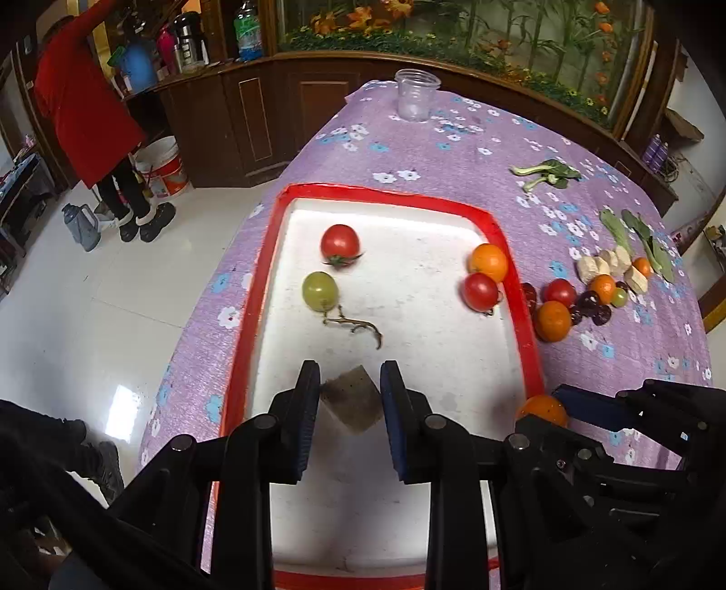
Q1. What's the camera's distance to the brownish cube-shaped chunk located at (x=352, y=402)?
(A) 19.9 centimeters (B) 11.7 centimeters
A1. B

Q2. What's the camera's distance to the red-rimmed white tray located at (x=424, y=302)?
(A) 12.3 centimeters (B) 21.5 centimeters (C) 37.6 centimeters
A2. B

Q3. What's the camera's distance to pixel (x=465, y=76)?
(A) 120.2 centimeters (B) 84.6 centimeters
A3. B

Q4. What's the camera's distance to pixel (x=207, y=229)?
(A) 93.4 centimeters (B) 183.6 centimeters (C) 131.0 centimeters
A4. C

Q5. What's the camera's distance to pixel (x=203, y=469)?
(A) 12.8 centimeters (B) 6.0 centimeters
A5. B

